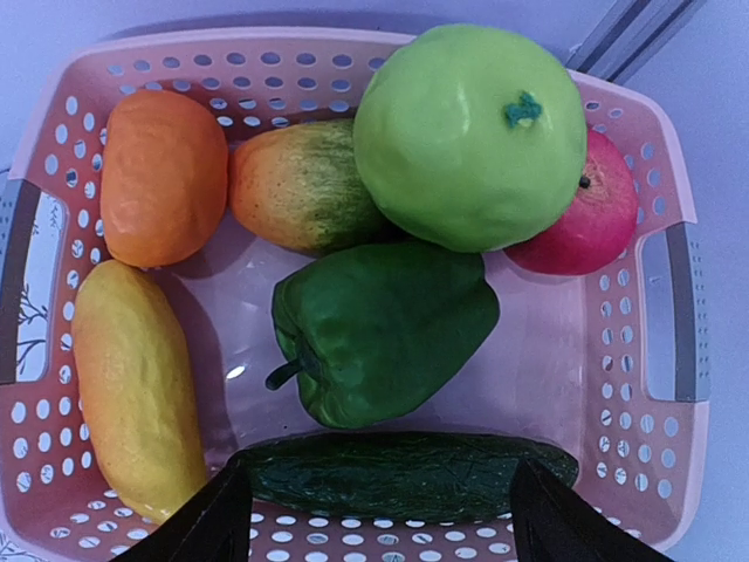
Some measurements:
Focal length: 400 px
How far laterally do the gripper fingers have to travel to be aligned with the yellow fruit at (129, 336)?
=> 0.096 meters left
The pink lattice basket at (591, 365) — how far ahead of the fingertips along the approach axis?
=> 0.095 meters
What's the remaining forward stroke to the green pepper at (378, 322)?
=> 0.054 meters
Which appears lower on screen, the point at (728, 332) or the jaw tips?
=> the jaw tips
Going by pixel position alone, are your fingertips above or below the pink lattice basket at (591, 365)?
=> below
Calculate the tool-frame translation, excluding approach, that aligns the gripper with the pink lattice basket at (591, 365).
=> 0.119 meters right; 0.041 meters down
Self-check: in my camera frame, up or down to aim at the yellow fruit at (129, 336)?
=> up
